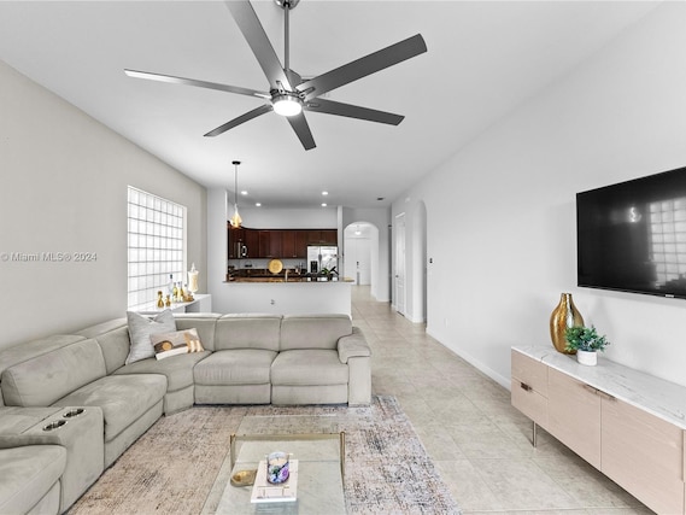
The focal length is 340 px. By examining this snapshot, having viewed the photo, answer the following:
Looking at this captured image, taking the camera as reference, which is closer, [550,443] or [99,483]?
[99,483]

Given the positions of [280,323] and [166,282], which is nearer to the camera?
[280,323]

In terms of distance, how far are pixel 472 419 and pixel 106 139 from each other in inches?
182

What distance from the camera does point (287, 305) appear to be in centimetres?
648

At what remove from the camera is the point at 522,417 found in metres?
3.03

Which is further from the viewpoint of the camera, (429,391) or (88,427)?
(429,391)

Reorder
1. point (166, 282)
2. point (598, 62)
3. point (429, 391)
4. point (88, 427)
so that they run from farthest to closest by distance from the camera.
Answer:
point (166, 282) > point (429, 391) > point (598, 62) > point (88, 427)

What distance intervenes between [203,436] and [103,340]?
4.10 feet

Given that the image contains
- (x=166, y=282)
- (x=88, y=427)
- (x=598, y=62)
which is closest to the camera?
(x=88, y=427)

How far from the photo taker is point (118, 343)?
3.05 meters

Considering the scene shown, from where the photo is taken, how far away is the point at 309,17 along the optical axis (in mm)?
1980

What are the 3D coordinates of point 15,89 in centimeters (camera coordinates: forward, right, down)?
(245, -250, -128)

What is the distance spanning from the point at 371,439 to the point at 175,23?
314cm

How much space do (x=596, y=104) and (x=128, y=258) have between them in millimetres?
4948

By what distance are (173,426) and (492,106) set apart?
160 inches

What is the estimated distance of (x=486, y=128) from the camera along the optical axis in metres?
3.87

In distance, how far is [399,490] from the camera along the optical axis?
2.06 meters

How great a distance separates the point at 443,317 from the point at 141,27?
5.02 m

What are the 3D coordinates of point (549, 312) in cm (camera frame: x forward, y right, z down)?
(295, 174, 47)

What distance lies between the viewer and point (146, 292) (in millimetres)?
4718

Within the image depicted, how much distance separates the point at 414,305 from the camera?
23.7 feet

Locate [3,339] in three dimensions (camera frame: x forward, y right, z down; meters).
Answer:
(2.38, -2.52, 0.60)

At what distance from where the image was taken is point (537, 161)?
3.12 meters
